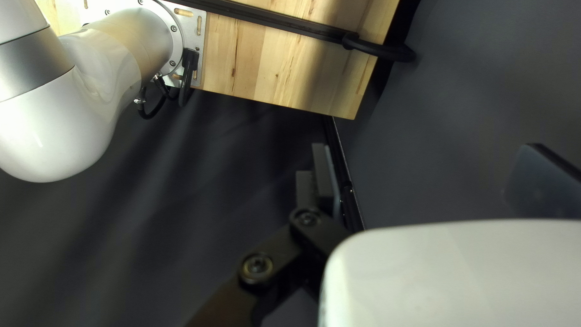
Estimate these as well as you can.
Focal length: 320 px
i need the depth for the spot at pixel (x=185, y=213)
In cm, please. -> approx. 73.1cm
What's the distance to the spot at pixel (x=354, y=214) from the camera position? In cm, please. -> approx. 81.3cm
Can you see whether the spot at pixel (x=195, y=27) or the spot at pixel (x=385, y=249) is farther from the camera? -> the spot at pixel (x=195, y=27)
